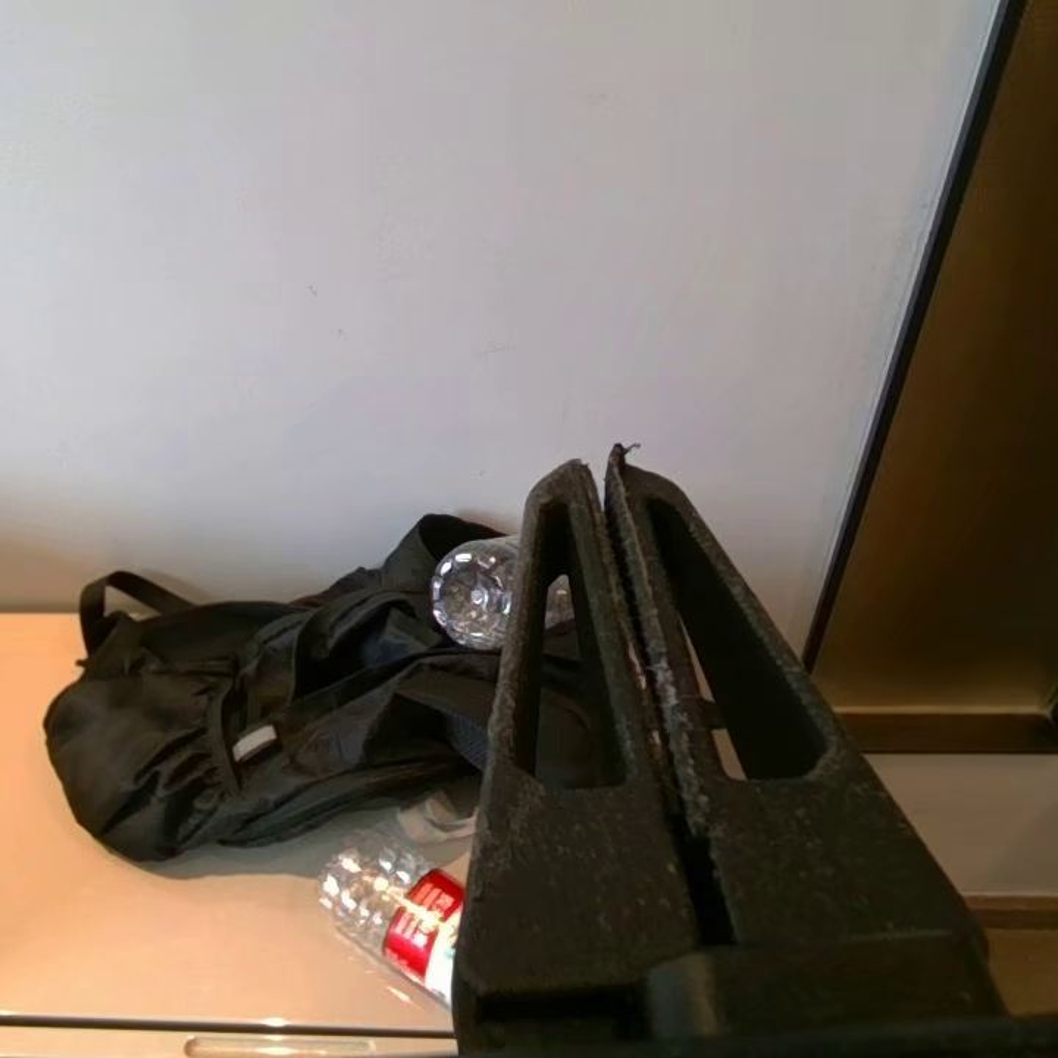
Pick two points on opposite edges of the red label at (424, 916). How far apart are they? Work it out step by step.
Real span ≈ 6.7 cm
Endpoints: (400, 968), (445, 874)
Span in the image = √((445 - 400)² + (968 - 874)²) = 104 px
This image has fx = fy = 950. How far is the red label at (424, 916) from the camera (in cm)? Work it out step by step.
Depth = focal length × real span / span in the image = 950 × 6.7 / 104 = 61.2 cm
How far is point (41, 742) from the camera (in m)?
0.808
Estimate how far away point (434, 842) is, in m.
0.695
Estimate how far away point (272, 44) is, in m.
0.550
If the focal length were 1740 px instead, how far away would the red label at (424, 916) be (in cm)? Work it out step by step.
Depth = focal length × real span / span in the image = 1740 × 6.7 / 104 = 112.1 cm
